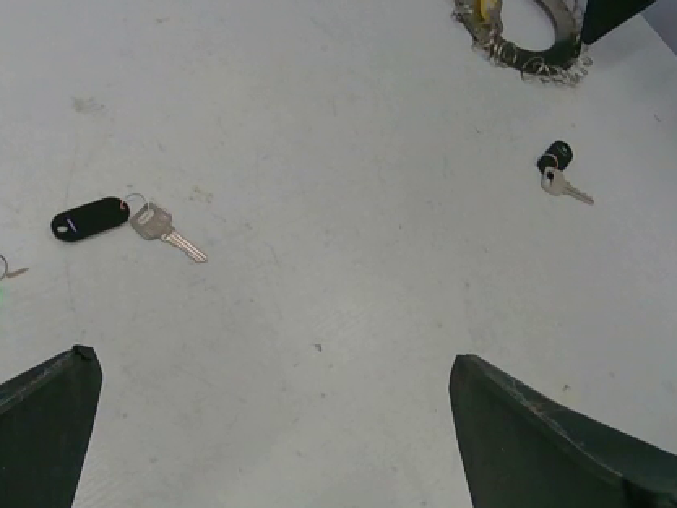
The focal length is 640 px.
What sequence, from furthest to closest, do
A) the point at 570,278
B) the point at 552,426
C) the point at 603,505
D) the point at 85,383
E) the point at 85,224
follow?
1. the point at 570,278
2. the point at 85,224
3. the point at 85,383
4. the point at 552,426
5. the point at 603,505

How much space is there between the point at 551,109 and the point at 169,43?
1.132ft

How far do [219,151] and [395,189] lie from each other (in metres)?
0.134

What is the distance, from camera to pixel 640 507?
0.069 meters

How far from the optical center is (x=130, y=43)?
458 mm

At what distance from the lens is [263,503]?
34.6cm

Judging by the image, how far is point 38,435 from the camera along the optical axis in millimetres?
111

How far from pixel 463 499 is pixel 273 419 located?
0.131m

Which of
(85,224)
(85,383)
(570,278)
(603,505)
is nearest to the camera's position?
(603,505)

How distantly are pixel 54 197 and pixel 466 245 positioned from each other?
0.292m

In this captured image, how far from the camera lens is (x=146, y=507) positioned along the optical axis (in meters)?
0.322

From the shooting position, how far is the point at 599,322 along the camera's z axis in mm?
507

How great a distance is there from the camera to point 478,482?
12.9 cm

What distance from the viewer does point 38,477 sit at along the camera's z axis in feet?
0.363

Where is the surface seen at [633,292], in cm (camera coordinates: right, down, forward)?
(24.1, 3.2, 53.7)

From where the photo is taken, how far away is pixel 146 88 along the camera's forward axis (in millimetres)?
445

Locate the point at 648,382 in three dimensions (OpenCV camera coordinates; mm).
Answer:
(237, 99, 499)

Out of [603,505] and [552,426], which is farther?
[552,426]

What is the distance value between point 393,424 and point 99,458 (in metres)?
0.178

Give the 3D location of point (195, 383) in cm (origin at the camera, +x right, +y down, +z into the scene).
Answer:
(-8.3, 7.5, 36.2)

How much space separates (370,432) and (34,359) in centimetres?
20.1

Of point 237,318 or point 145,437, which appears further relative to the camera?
point 237,318

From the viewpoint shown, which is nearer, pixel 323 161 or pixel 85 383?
pixel 85 383
